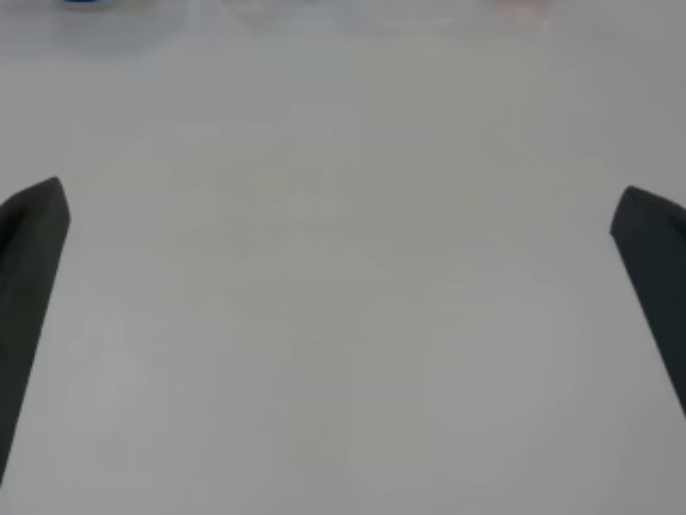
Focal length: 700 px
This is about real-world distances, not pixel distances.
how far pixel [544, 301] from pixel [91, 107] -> 26.0 cm
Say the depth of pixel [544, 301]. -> 30.3 cm
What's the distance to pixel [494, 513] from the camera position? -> 23.7 cm
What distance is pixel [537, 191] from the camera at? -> 35.4 cm
